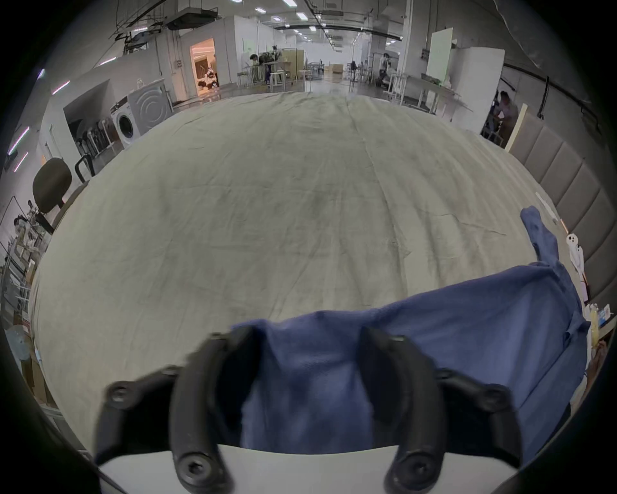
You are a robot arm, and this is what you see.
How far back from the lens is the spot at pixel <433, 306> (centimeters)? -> about 13.1cm
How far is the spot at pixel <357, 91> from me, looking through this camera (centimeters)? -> about 342.9cm
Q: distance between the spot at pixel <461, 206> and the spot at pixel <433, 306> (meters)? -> about 0.149m
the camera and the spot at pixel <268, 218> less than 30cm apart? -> yes
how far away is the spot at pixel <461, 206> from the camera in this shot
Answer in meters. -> about 0.181m
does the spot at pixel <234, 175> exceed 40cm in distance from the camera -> no
